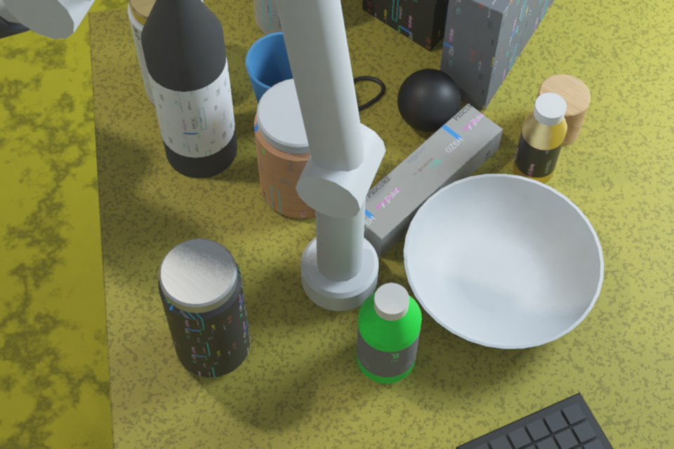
Q1. Could you estimate how far the box near (x=427, y=175) is from the camera?
(A) 116.2 cm
(B) 169.0 cm
(C) 245.9 cm
(D) 79.8 cm
A1. A

Q2. Estimate the camera's range to the spot at (x=86, y=156).
(A) 205.6 cm
(B) 106.4 cm
A2. A

Q3. What depth would a depth sensor at the camera report for the jar near (x=205, y=307)?
(A) 200.4 cm
(B) 139.1 cm
(C) 288.9 cm
(D) 96.5 cm
A3. D

